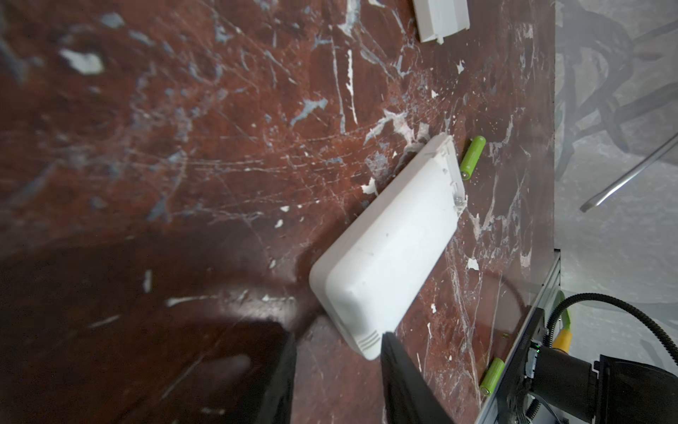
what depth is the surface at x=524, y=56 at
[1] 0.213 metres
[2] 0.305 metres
2

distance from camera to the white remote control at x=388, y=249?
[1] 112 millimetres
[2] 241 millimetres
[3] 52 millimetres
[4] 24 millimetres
1

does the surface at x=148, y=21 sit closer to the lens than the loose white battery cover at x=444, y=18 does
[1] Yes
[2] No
1

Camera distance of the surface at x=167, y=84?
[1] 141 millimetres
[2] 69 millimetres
2

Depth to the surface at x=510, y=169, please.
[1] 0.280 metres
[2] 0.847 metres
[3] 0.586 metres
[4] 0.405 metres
1

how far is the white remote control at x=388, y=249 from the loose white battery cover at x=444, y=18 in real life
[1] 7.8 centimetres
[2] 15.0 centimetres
2

